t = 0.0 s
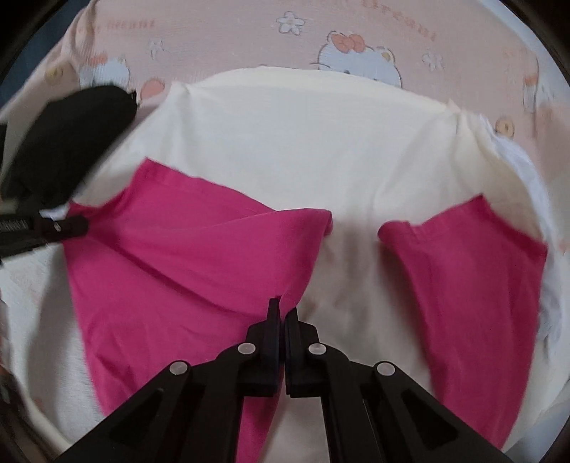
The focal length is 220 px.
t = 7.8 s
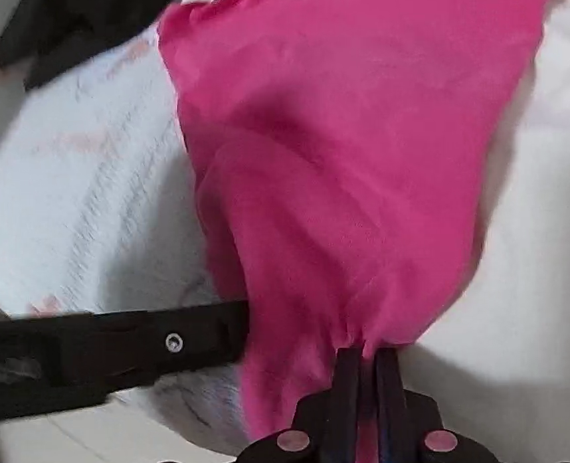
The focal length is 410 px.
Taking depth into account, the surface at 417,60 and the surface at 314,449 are 157 mm apart.
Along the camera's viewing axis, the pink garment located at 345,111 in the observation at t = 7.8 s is 168 mm out.
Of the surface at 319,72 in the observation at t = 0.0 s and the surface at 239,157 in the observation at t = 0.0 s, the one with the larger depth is the surface at 319,72 in the observation at t = 0.0 s.
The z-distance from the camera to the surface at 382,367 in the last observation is 108 mm.
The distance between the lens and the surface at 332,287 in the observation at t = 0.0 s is 150 mm.
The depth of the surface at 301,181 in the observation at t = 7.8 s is 165 mm.
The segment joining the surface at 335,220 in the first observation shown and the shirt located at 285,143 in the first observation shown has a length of 119 mm.
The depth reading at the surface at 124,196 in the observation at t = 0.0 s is 174 mm.
